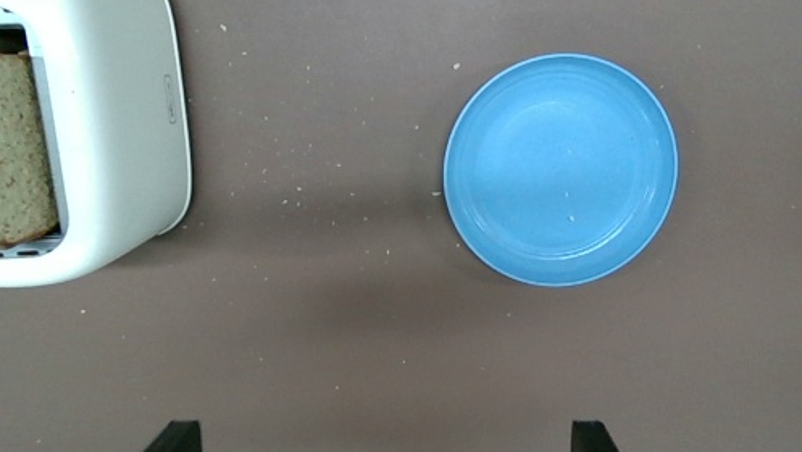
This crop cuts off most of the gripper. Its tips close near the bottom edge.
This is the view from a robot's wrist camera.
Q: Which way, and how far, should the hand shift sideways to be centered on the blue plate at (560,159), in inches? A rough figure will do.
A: Right 5in.
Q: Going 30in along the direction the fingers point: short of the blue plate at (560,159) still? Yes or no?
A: No.
